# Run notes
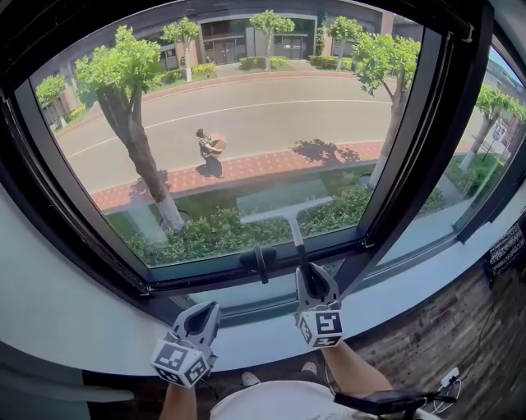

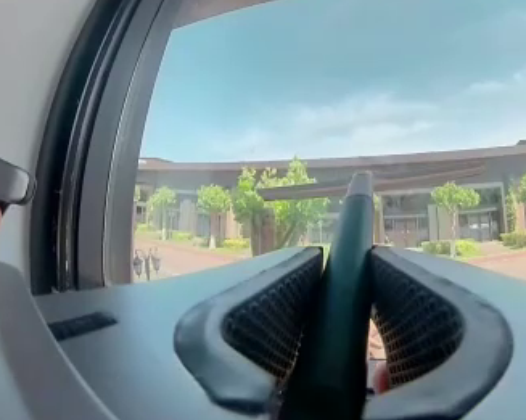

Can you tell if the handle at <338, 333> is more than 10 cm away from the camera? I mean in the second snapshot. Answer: no
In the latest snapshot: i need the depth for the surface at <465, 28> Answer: 19.0 cm
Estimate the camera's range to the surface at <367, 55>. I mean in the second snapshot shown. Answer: 27.1 cm
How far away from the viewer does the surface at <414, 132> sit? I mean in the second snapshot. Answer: 24.8 cm
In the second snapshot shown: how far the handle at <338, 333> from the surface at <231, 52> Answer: 45.5 cm
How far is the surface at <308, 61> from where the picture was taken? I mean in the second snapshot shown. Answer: 31.9 cm
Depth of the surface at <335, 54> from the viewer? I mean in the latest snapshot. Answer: 29.6 cm
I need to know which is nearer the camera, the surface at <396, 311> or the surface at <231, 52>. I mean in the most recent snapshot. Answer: the surface at <396, 311>
